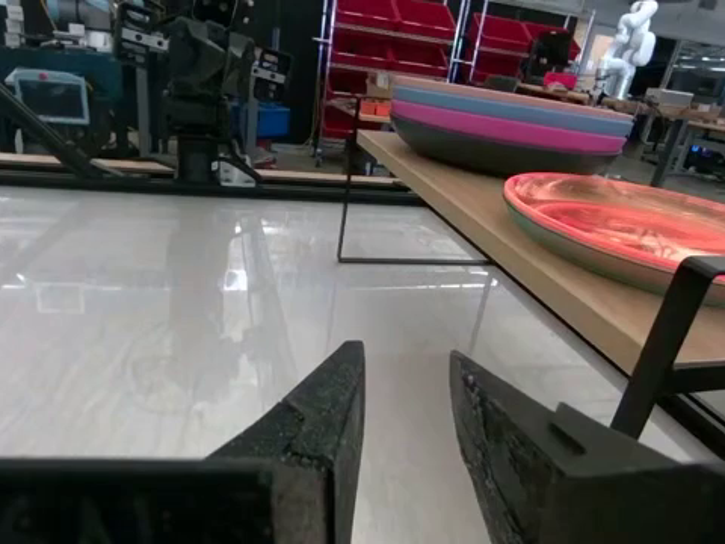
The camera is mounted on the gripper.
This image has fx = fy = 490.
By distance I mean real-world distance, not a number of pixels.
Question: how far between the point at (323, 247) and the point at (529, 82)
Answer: Approximately 377 cm.

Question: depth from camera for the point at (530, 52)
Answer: Approximately 381 cm.

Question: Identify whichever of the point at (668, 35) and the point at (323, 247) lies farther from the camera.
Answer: The point at (668, 35).

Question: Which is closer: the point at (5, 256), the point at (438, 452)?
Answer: The point at (438, 452).

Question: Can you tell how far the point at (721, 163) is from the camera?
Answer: Approximately 440 cm.

